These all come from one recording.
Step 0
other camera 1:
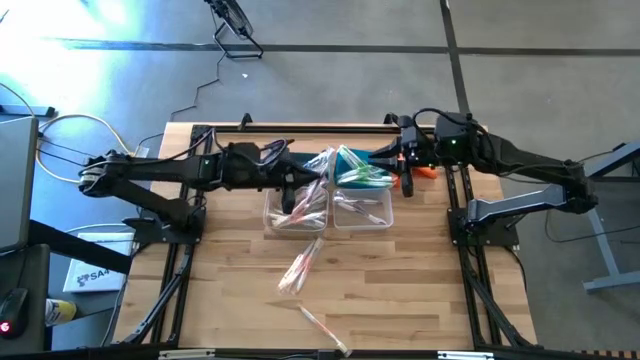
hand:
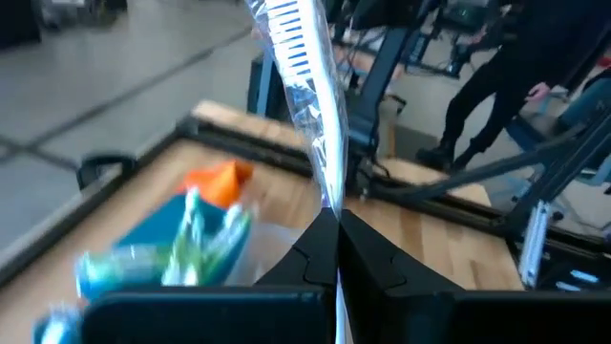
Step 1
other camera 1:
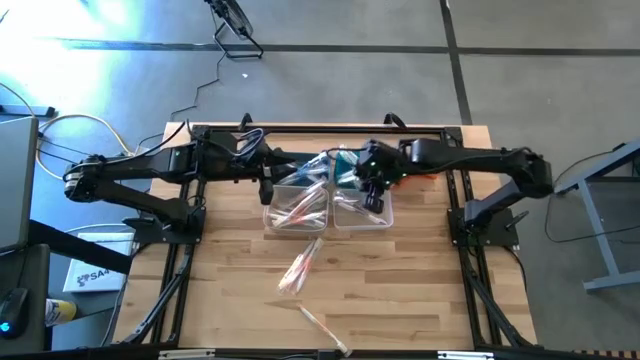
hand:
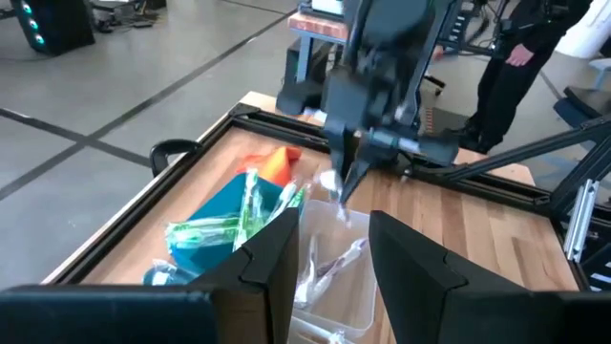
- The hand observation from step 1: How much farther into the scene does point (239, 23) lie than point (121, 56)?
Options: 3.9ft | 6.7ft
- 3.9ft
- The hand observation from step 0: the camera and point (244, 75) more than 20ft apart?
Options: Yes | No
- No
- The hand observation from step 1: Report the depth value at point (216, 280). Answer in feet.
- 0.2ft
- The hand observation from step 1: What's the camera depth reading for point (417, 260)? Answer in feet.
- 0.2ft
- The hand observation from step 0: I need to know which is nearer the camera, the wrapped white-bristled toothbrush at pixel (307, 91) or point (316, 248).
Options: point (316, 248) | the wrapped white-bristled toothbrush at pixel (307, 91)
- point (316, 248)
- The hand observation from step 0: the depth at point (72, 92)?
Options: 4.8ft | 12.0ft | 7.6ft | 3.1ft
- 7.6ft
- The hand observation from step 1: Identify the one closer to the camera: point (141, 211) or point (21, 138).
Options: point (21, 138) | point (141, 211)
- point (141, 211)
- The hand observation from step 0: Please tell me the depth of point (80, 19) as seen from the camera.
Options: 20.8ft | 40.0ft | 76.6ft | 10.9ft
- 10.9ft
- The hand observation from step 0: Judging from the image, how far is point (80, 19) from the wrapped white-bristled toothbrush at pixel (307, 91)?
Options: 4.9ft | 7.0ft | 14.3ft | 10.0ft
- 14.3ft
